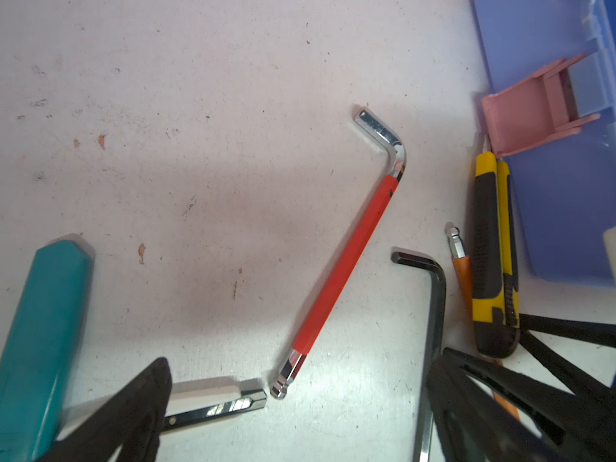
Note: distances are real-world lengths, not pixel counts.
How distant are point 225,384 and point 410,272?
0.144m

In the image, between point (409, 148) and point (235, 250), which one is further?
point (409, 148)

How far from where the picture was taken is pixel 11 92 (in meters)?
0.131

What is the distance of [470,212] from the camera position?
0.711 ft

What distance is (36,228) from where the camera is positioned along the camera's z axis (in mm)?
130

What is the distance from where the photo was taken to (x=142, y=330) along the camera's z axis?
141 millimetres

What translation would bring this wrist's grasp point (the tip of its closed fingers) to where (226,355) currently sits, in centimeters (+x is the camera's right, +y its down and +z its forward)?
(-4.4, 2.0, 5.9)

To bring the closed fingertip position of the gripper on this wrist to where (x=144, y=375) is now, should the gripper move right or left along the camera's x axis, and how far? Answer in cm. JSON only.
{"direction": "left", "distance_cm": 4.7}

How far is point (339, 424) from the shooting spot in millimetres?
172

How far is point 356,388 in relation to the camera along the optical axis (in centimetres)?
17.7

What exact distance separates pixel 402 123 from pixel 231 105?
0.423 ft

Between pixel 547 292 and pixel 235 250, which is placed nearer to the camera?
pixel 235 250

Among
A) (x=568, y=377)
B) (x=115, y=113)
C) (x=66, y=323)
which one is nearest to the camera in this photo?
(x=66, y=323)

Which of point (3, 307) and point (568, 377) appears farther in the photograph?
point (568, 377)

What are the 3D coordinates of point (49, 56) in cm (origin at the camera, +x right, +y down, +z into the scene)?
(-14.5, -9.2, 13.7)

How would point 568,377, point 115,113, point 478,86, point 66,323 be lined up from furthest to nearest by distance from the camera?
point 478,86 > point 568,377 > point 115,113 > point 66,323

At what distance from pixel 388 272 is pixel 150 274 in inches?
6.09

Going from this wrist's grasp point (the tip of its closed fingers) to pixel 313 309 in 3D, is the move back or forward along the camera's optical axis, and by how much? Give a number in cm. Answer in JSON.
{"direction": "forward", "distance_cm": 7.2}

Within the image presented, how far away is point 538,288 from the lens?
0.232 metres

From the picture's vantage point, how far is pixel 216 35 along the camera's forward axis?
0.542 feet

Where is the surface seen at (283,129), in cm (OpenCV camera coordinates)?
(-1.7, -6.5, 17.4)

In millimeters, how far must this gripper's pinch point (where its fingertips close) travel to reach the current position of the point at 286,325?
71

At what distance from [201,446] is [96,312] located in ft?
0.302

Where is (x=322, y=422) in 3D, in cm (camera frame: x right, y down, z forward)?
(0.9, 11.5, 16.8)

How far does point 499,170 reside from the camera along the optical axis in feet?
0.682

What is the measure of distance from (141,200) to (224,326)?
85mm

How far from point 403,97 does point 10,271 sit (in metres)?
0.268
